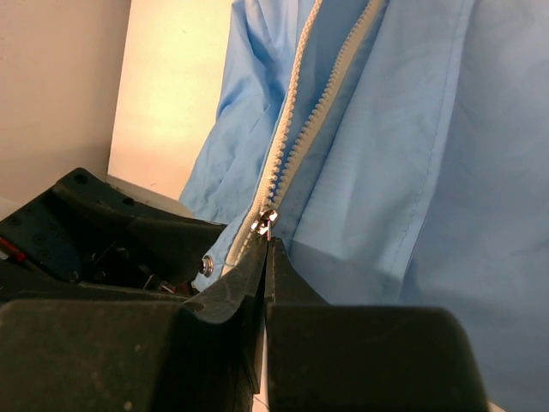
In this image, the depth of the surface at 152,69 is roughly 541mm.
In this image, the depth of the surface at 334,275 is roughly 183mm.
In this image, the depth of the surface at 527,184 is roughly 235mm.
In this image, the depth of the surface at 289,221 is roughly 177mm.
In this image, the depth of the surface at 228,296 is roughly 84mm.
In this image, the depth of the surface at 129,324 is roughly 33mm.
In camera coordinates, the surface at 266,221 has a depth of 158mm.
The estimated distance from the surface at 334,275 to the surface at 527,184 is 162mm.
